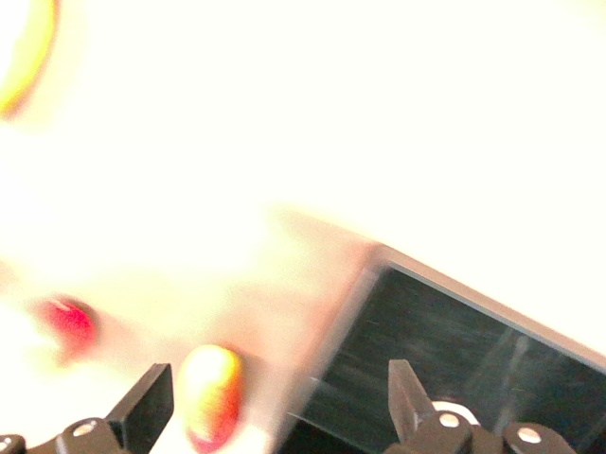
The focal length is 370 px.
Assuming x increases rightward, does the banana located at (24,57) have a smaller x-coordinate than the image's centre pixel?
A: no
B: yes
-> B
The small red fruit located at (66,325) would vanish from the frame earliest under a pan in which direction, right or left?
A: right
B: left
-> A
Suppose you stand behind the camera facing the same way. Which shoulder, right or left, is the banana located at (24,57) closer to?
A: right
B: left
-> B
